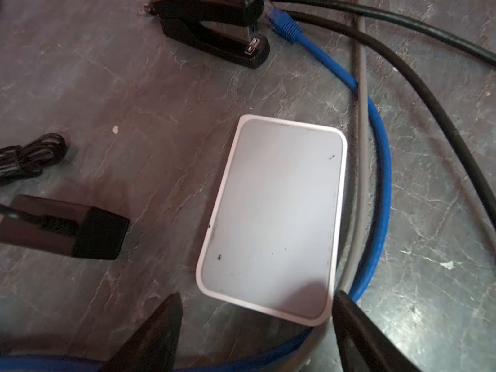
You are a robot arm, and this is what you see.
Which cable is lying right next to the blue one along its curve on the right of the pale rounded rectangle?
A grey cable runs next to the blue one.
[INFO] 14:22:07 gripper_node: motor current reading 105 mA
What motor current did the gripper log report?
105 mA
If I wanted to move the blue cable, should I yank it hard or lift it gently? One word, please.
Gently
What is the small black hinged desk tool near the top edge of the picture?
A stapler
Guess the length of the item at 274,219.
~10.2 centimeters
